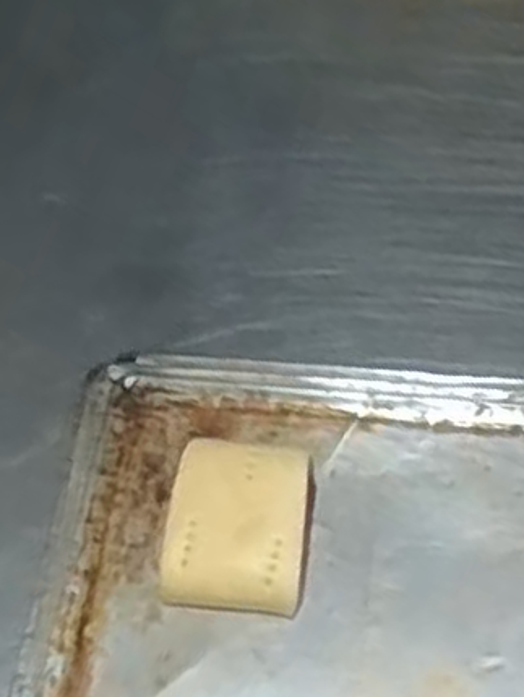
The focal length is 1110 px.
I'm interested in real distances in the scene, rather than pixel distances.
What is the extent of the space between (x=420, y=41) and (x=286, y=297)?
0.19 m

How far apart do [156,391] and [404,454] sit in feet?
0.41

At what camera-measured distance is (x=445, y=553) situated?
48.7cm

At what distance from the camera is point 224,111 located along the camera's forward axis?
66.4 cm

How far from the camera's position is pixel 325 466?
52.0 centimetres

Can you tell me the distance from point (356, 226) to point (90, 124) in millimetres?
169

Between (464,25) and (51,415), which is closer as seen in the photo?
(51,415)

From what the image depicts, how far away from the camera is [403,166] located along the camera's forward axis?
2.105 feet

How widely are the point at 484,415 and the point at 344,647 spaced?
130 millimetres

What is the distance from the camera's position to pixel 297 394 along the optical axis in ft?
1.78

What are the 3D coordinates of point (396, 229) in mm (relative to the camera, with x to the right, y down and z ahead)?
(76, -66, 628)

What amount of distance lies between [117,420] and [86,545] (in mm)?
64

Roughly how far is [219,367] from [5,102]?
243 millimetres

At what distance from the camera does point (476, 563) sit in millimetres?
483

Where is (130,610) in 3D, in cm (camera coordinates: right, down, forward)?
(-5.9, 11.8, 49.7)

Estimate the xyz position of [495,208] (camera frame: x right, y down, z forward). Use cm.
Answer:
(13.2, -7.9, 62.8)

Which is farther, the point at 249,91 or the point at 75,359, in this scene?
the point at 249,91

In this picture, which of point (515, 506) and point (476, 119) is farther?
point (476, 119)

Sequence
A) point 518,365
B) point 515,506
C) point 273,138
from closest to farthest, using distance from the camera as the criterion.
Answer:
point 515,506
point 518,365
point 273,138

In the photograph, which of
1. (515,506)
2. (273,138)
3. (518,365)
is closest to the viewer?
(515,506)

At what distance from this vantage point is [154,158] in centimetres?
65.7

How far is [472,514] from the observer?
495 mm

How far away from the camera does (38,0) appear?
732 millimetres
